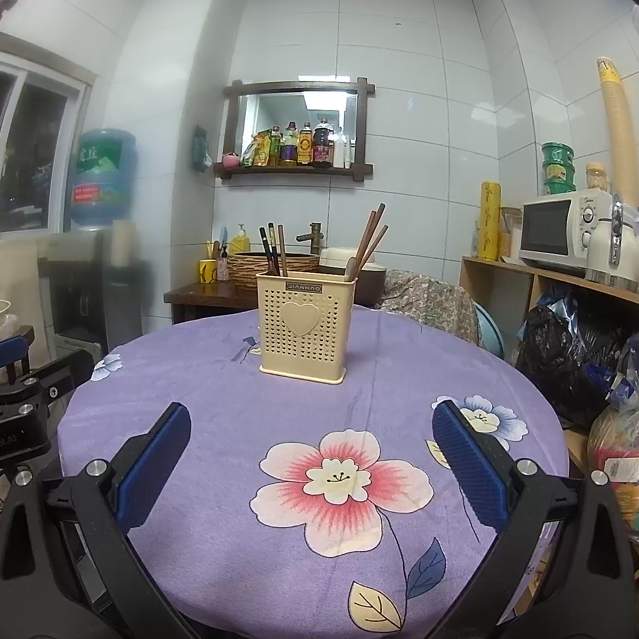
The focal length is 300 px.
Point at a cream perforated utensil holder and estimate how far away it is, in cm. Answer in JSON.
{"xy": [304, 309], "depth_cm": 42.3}
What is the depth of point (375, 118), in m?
1.237
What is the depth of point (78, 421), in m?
0.275
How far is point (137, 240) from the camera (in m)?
1.083
